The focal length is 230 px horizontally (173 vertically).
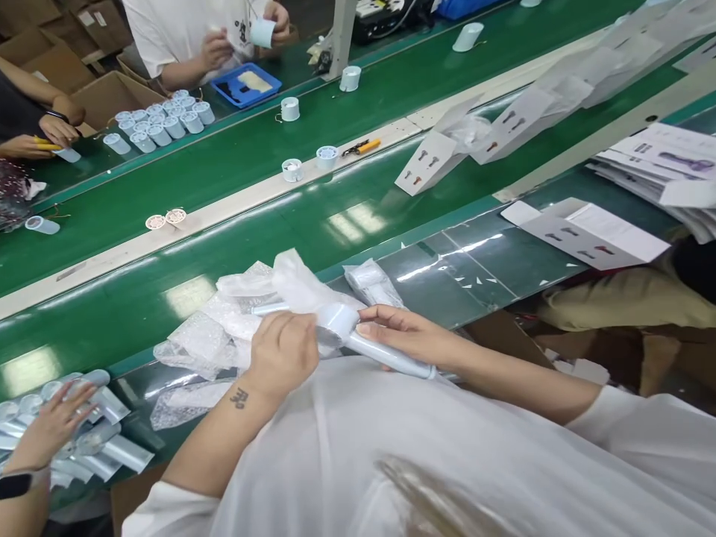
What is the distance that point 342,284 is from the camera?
1.909 feet

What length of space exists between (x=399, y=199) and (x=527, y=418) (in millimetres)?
639

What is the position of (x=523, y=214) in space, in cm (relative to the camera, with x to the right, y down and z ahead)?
(36.3, -16.8, 73.1)

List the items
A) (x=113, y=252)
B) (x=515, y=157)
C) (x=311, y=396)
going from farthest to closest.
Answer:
(x=515, y=157), (x=113, y=252), (x=311, y=396)

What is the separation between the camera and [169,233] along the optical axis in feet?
1.711

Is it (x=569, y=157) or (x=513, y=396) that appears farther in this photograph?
(x=569, y=157)

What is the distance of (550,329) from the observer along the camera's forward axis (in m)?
1.647

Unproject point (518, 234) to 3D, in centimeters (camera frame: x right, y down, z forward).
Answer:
(35.9, -10.7, 73.9)

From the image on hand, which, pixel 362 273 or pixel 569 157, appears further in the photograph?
pixel 569 157

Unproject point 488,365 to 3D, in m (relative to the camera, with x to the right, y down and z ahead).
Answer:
(0.122, 0.131, 0.298)

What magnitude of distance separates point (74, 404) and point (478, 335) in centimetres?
150.2

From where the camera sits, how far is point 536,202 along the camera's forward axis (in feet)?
2.504

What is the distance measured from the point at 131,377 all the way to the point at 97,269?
1.299 ft

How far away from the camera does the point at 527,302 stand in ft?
3.568

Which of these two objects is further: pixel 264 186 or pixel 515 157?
pixel 515 157

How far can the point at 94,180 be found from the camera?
0.510 m

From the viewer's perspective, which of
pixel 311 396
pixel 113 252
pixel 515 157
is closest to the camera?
pixel 311 396

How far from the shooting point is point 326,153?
629mm

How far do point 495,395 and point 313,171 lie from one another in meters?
0.690

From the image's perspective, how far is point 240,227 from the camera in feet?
1.861

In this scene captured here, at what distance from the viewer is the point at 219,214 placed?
1.896ft

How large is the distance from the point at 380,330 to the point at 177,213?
59.9cm

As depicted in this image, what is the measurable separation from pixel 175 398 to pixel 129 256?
1.587 ft
